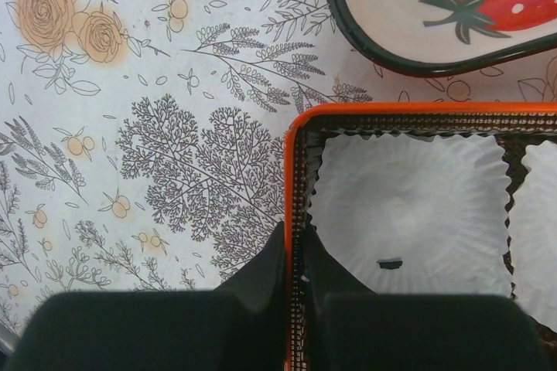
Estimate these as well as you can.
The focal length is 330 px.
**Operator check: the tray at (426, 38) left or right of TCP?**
right

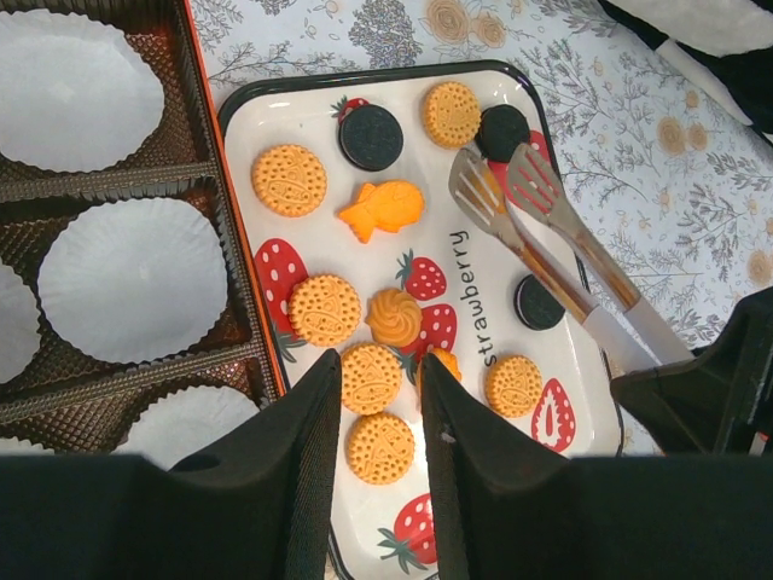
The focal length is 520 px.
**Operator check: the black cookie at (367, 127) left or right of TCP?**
left

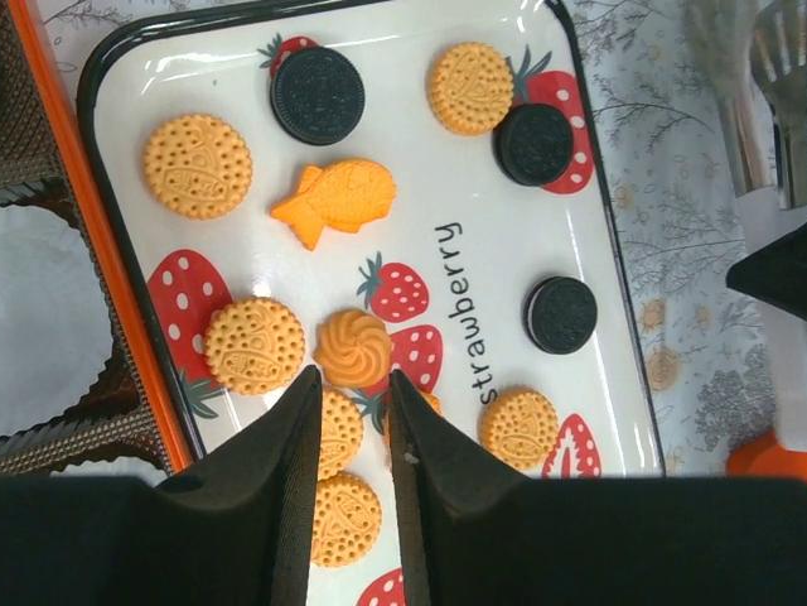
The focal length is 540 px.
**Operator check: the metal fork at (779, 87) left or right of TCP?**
right

